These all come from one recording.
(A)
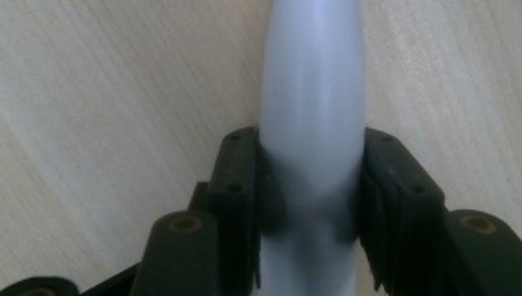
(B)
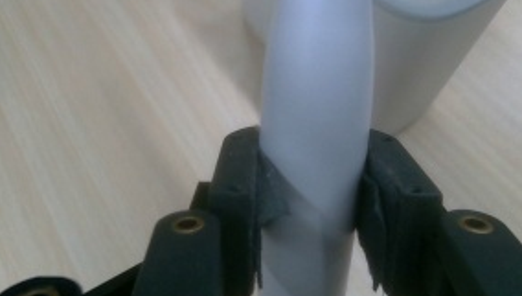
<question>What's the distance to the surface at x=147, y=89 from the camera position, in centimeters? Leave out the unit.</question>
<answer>26.3</answer>
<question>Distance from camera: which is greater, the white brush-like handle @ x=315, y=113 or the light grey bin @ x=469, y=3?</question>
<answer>light grey bin</answer>
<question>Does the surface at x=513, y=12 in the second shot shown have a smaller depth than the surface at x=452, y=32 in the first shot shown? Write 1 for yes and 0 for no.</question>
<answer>0</answer>
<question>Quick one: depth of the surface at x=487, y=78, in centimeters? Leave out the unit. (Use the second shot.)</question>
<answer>26.2</answer>
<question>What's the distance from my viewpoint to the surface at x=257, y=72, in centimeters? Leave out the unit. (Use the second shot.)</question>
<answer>26.6</answer>
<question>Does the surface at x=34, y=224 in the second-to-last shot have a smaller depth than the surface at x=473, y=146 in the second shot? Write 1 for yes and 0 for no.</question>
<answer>1</answer>
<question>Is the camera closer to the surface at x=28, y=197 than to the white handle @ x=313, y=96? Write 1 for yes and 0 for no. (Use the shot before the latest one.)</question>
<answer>0</answer>
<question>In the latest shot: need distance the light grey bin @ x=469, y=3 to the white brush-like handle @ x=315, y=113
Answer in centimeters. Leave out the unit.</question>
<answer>9.9</answer>
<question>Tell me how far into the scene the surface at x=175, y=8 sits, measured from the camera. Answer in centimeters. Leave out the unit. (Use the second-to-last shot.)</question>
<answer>10.2</answer>
